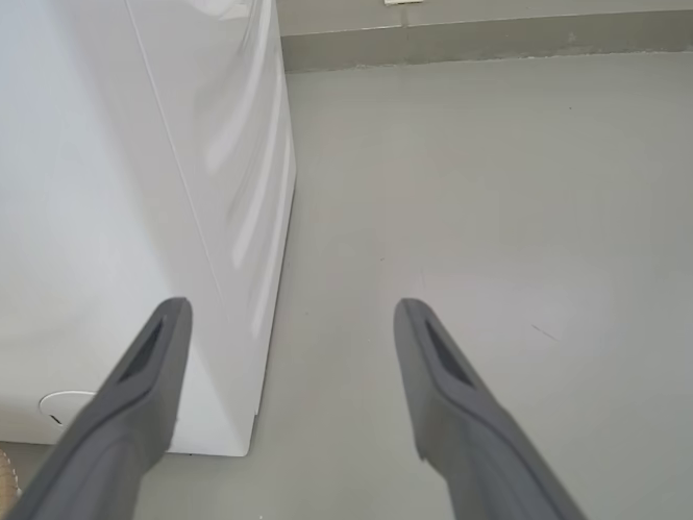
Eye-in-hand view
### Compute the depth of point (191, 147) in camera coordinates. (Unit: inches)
About 11.9 in.

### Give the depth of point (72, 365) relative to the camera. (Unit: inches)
About 13.3 in.

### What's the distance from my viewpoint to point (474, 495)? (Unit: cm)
About 7.2 cm.

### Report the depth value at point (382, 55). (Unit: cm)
About 101.0 cm.

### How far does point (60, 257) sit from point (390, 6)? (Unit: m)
About 0.964 m.

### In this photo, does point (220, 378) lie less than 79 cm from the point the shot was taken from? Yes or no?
Yes.

